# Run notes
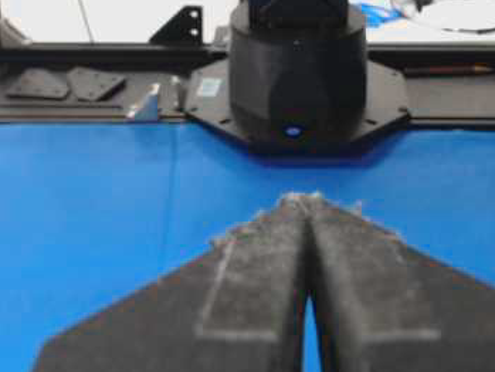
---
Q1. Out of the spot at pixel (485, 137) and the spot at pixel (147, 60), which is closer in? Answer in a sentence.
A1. Of the spot at pixel (147, 60) and the spot at pixel (485, 137), the one nearer the lens is the spot at pixel (485, 137).

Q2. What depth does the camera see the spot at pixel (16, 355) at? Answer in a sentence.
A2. The scene depth at the spot at pixel (16, 355) is 57 cm.

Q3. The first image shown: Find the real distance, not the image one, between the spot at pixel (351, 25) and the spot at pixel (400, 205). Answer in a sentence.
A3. The Euclidean distance from the spot at pixel (351, 25) to the spot at pixel (400, 205) measures 15 cm.

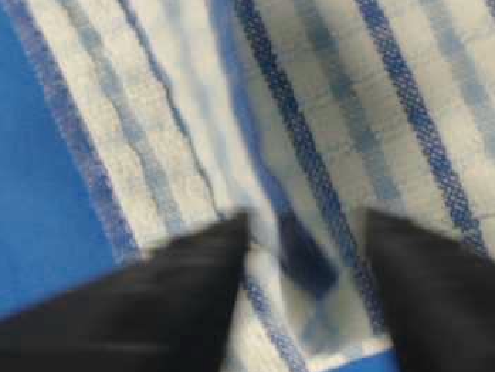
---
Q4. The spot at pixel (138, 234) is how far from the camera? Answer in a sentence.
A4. Looking through the camera, the spot at pixel (138, 234) is about 24 cm away.

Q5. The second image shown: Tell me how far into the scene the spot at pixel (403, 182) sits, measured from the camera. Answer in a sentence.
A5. The image puts the spot at pixel (403, 182) at a depth of 22 cm.

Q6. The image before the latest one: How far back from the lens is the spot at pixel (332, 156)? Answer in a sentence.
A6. The scene depth at the spot at pixel (332, 156) is 73 cm.

